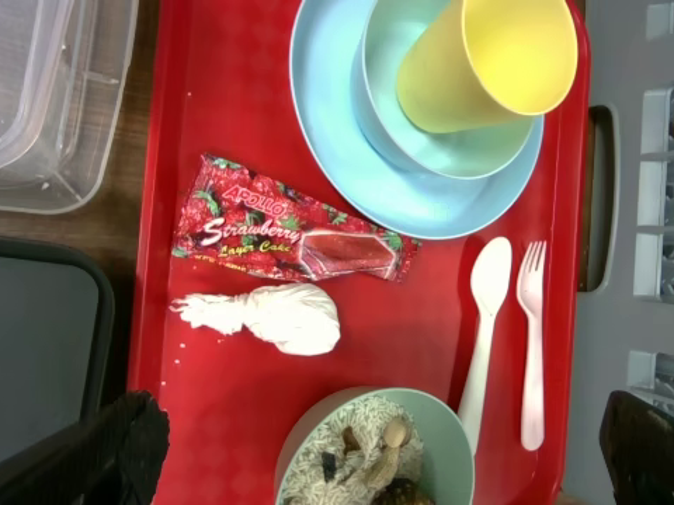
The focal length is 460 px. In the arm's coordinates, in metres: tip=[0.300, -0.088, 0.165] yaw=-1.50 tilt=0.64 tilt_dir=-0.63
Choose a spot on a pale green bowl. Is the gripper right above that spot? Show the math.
Pale green bowl: at (447, 474)
Spot straight below the gripper: (251, 322)
Error right in the image ≈ 0.118 m
Error up in the image ≈ -0.099 m
Image right, in the arm's axes = (cos(yaw), sin(yaw)) = (cos(-1.50), sin(-1.50)) = (0.071, -0.997)
Image up, in the arm's axes = (-sin(yaw), cos(yaw)) = (0.997, 0.071)
Move = error right × image right + error up × image up = 0.118 × (0.071, -0.997) + (-0.099) × (0.997, 0.071) = (-0.090, -0.125) m
New position = tip + move = (0.300, -0.088) + (-0.090, -0.125) = (0.210, -0.213) m
Length of the move = √((-0.090)² + (-0.125)²) = 0.154 m
Lined up (within 0.02 m)? 0.154 ≥ 0.02, so no
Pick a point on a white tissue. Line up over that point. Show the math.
White tissue: at (288, 313)
Spot straight below the gripper: (251, 322)
Error right in the image ≈ 0.018 m
Error up in the image ≈ 0.005 m
Image right, in the arm's axes = (cos(yaw), sin(yaw)) = (cos(-1.50), sin(-1.50)) = (0.071, -0.997)
Image up, in the arm's axes = (-sin(yaw), cos(yaw)) = (0.997, 0.071)
Move = error right × image right + error up × image up = 0.018 × (0.071, -0.997) + 0.005 × (0.997, 0.071) = (0.006, -0.018) m
New position = tip + move = (0.300, -0.088) + (0.006, -0.018) = (0.306, -0.106) m
Length of the move = √(0.006² + (-0.018)²) = 0.019 m
Lined up before the move (within 0.02 m)? 0.019 < 0.02, so yes
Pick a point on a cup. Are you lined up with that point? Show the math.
Cup: at (482, 49)
Spot straight below the gripper: (251, 322)
Error right in the image ≈ 0.109 m
Error up in the image ≈ 0.146 m
Image right, in the arm's axes = (cos(yaw), sin(yaw)) = (cos(-1.50), sin(-1.50)) = (0.071, -0.997)
Image up, in the arm's axes = (-sin(yaw), cos(yaw)) = (0.997, 0.071)
Move = error right × image right + error up × image up = 0.109 × (0.071, -0.997) + 0.146 × (0.997, 0.071) = (0.153, -0.098) m
New position = tip + move = (0.300, -0.088) + (0.153, -0.098) = (0.453, -0.186) m
Length of the move = √(0.153² + (-0.098)²) = 0.182 m
Lined up (within 0.02 m)? 0.182 ≥ 0.02, so no
